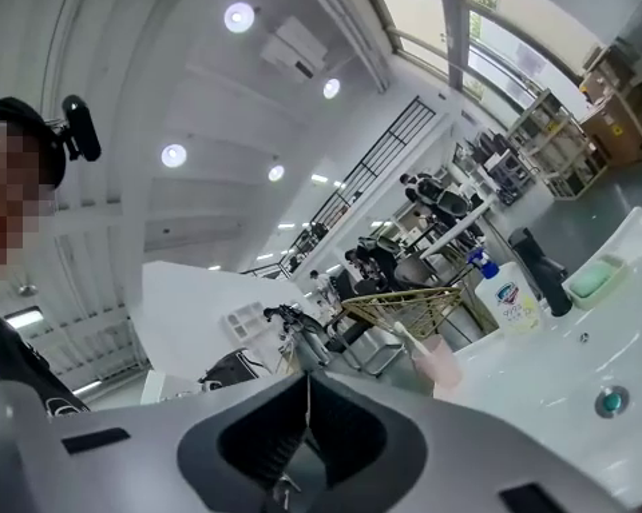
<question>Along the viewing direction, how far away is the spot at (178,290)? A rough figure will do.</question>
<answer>3.0 m</answer>
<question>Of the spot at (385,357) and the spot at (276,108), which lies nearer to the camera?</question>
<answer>the spot at (385,357)</answer>
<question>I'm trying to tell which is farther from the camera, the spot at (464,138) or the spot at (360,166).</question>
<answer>the spot at (360,166)</answer>
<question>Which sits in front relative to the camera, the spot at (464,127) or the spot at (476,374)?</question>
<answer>the spot at (476,374)</answer>
